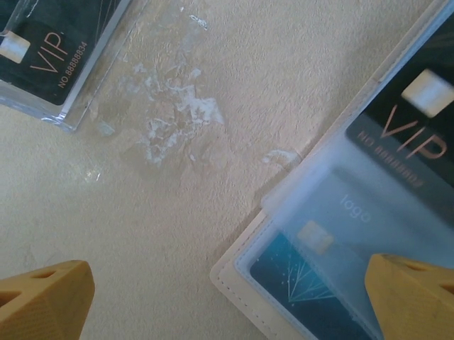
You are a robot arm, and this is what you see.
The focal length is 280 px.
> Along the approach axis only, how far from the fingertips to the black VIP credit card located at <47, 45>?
About 0.067 m.
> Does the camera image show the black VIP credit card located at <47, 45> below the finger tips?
No.
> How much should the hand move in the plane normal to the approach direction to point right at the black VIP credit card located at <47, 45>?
Left by 0.082 m and up by 0.067 m.
